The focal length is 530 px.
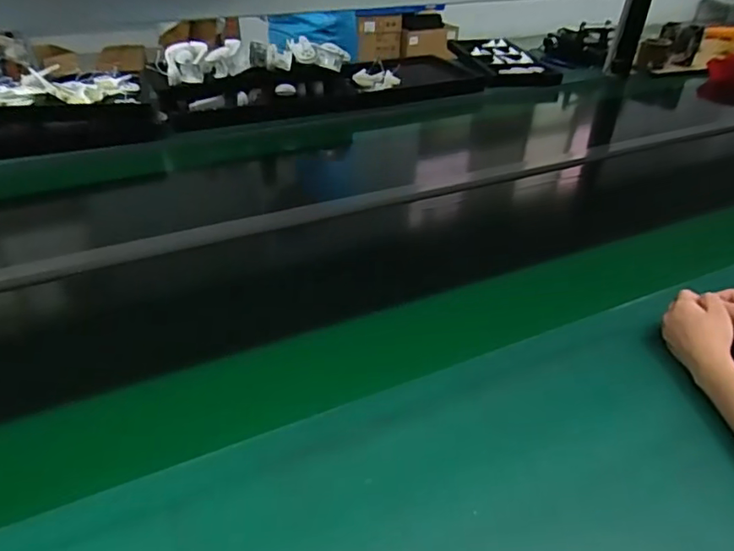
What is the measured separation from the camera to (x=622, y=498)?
1.616 ft

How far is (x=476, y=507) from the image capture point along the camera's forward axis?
480 mm

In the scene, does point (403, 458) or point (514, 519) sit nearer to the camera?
point (514, 519)

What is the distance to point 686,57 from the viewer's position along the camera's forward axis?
1.678m

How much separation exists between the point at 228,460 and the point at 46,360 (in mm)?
1124

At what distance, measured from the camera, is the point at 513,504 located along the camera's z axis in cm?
48.2

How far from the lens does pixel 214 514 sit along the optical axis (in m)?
0.475

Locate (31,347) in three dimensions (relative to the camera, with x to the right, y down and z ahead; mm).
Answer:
(-860, 185, 1370)

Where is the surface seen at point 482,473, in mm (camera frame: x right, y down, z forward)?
(109, 186, 503)

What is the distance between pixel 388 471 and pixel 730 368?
0.389 metres

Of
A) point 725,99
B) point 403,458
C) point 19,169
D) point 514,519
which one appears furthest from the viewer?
point 725,99

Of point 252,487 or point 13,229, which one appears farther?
point 13,229

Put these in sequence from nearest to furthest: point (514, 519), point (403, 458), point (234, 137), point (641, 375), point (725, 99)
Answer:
point (514, 519) < point (403, 458) < point (641, 375) < point (234, 137) < point (725, 99)

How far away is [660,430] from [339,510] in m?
0.343

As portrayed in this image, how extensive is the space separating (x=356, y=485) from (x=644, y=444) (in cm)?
29.4

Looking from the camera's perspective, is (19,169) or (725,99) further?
(725,99)

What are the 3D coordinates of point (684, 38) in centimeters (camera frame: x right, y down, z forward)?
(97.9, -73.0, 164.8)

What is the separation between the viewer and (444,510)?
475mm

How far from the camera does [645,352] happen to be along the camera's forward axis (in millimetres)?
662

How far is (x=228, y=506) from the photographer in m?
0.482

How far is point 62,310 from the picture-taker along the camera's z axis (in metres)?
1.480

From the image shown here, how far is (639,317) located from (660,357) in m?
0.082

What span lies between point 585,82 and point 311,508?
5.447 feet
